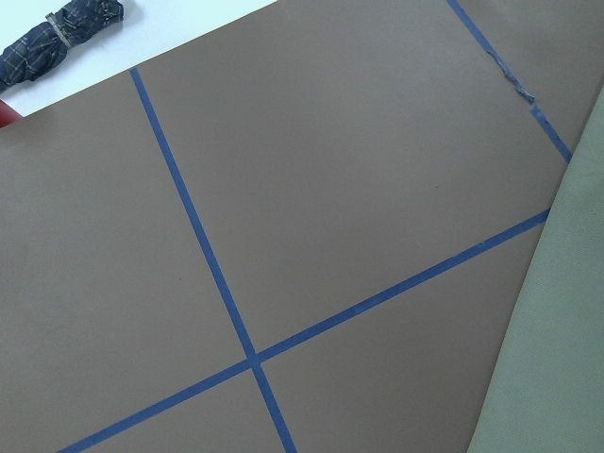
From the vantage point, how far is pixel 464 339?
0.435 metres

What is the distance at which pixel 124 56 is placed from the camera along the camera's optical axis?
0.689 meters

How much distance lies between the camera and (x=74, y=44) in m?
0.690

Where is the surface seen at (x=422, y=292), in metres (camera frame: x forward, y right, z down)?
(0.452, 0.123, 0.065)

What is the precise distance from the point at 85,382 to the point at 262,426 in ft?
0.627

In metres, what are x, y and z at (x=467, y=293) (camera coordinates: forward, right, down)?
(0.448, 0.168, 0.065)

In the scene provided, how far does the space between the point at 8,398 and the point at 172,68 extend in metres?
0.420

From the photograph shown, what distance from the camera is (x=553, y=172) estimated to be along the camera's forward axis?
0.476 meters

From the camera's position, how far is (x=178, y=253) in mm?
487

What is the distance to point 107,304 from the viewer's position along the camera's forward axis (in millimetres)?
477

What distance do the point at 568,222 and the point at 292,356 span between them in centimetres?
31.9

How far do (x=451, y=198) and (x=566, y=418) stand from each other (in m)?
0.236

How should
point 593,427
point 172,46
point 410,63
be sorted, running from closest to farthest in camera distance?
1. point 593,427
2. point 410,63
3. point 172,46

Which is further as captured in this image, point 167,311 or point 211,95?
point 211,95

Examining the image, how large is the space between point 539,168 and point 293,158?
0.890 ft

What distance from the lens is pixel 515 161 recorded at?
0.483 m

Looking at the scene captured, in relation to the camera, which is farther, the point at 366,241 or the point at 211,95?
the point at 211,95

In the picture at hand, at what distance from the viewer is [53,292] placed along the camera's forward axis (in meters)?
0.486

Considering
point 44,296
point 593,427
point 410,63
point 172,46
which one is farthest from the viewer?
point 172,46

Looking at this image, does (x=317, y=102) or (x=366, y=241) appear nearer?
(x=366, y=241)

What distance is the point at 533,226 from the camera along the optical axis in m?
0.461

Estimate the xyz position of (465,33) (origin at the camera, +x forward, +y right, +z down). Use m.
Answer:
(0.536, 0.199, -0.239)

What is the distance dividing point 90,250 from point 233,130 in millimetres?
214
